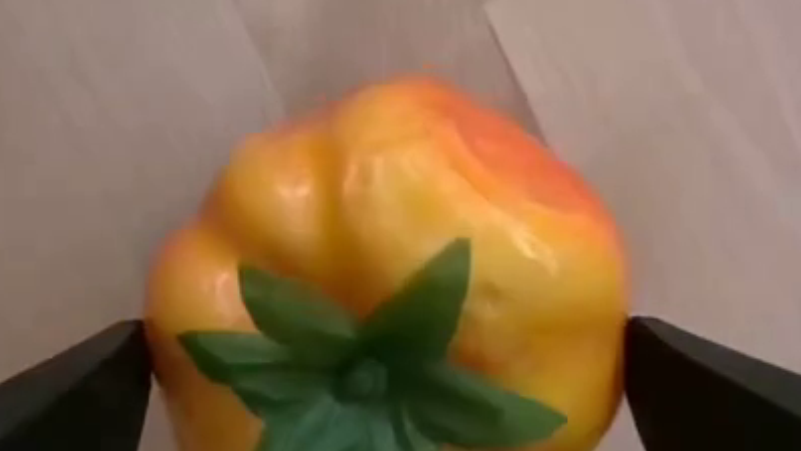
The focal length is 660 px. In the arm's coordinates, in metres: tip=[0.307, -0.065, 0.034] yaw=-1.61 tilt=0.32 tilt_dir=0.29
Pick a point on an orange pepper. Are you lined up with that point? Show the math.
Orange pepper: pixel (391, 319)
Going straight down, the gripper lands at: (388, 351)
Error right in the image ≈ 0.001 m
Error up in the image ≈ 0.009 m
Image right, in the arm's axes = (cos(yaw), sin(yaw)) = (cos(-1.61), sin(-1.61)) = (-0.039, -0.999)
Image up, in the arm's axes = (-sin(yaw), cos(yaw)) = (0.999, -0.039)
Move = error right · image right + error up · image up = 0.001 · (-0.039, -0.999) + 0.009 · (0.999, -0.039) = (0.009, -0.001) m
Target = tip + move = (0.307, -0.065) + (0.009, -0.001) = (0.316, -0.066) m
Distance to move = √(0.009² + (-0.001)²) = 0.009 m
Lined up (within 0.02 m)? 0.009 < 0.02, so yes
